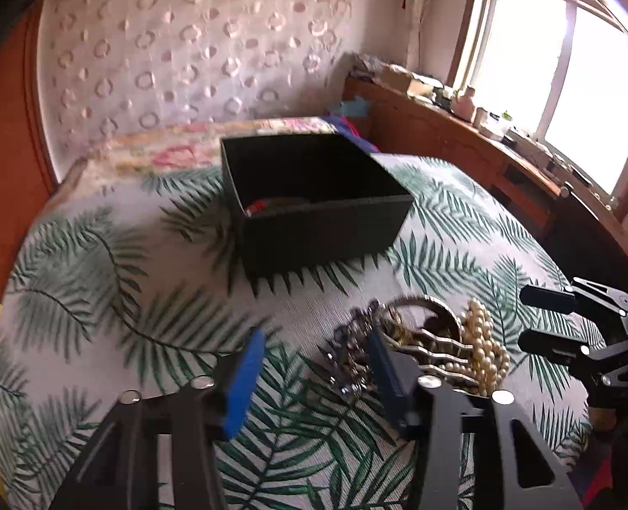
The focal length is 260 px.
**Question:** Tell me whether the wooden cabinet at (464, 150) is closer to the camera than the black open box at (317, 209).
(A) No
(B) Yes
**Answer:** (A)

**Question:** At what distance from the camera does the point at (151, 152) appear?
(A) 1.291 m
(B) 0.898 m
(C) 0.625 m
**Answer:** (B)

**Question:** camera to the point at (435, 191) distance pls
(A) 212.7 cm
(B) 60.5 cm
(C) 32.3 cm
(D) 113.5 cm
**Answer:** (C)

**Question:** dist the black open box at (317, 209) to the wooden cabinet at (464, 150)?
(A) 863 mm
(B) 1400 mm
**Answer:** (B)

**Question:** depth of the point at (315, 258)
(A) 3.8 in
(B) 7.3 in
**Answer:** (B)

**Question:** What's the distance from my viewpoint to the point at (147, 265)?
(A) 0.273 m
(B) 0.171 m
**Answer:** (B)

